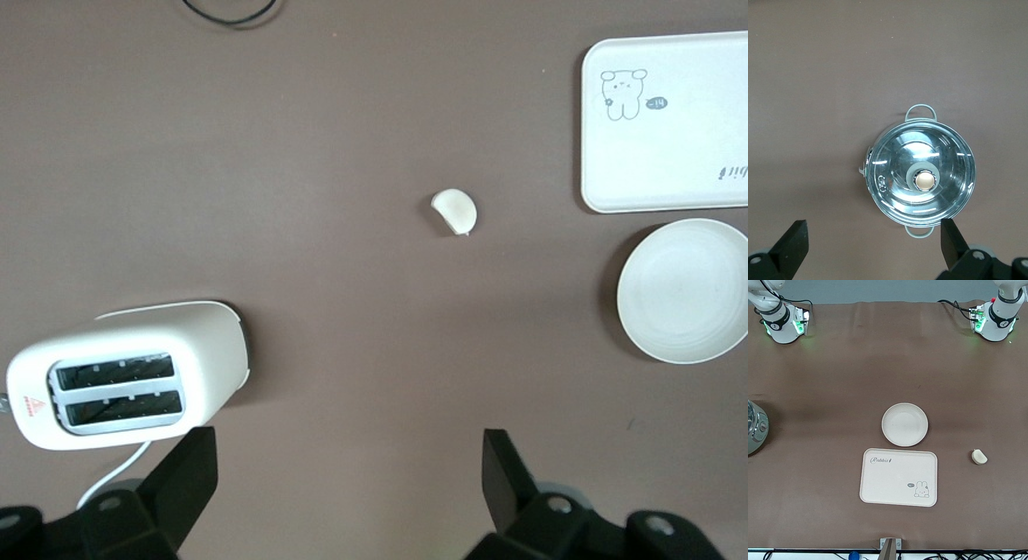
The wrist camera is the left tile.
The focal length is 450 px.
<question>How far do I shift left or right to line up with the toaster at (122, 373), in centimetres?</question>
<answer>I'd say 27.9 cm to the left.</answer>
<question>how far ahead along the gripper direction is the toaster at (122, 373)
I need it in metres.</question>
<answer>0.341 m in the pointing direction.</answer>
